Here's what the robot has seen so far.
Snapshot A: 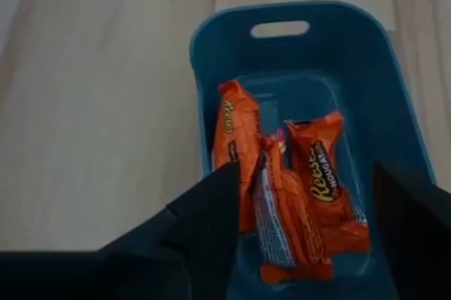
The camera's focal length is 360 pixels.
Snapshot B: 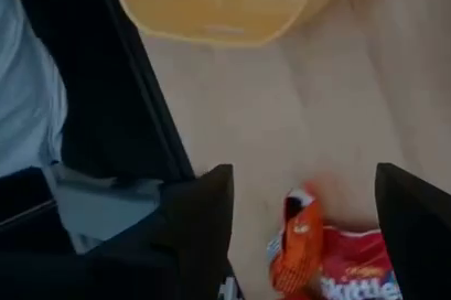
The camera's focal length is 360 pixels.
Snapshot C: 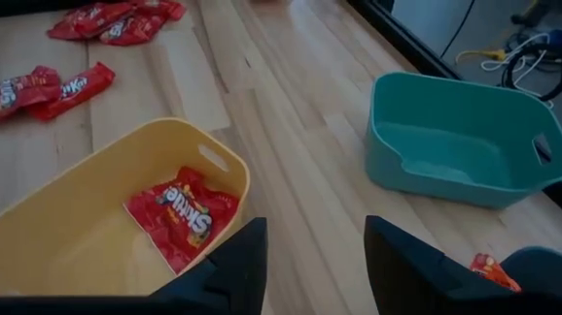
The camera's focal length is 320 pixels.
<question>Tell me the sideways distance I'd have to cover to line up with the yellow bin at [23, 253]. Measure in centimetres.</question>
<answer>left: 17.9</answer>
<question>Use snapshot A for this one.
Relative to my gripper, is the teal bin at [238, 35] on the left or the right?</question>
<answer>left</answer>
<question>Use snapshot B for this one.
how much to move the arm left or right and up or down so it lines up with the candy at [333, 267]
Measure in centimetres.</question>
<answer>right: 2.8; down: 9.6</answer>
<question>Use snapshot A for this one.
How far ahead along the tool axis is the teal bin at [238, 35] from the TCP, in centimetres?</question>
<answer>11.2</answer>
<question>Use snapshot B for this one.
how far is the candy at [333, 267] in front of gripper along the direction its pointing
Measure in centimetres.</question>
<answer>6.4</answer>
